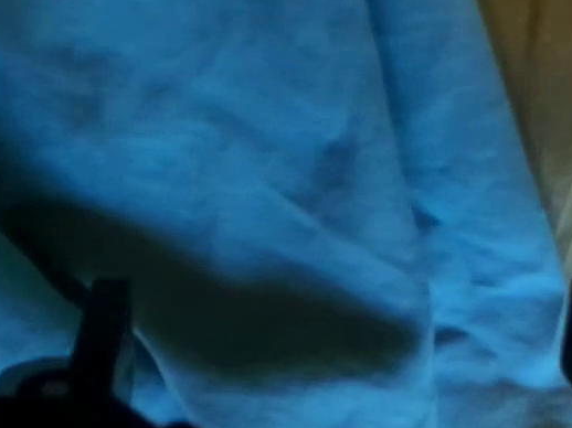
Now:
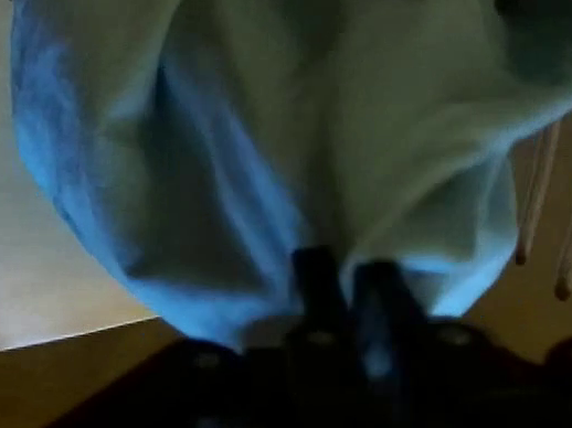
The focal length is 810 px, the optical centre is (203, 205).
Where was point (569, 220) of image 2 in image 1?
out of view
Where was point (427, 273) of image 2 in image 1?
moved
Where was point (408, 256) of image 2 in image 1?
moved
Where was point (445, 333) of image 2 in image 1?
on the gripper
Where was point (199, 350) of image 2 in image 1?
on the gripper
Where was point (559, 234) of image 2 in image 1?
out of view
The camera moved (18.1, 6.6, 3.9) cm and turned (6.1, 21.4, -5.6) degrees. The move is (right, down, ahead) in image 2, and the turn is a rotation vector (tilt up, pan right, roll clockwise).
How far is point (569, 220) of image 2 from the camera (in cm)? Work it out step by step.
In image 1: out of view, so can't triangulate
Depth ≈ 43.2 cm
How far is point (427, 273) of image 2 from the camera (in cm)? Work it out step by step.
In image 1: it moved, so can't triangulate
Depth ≈ 16.2 cm
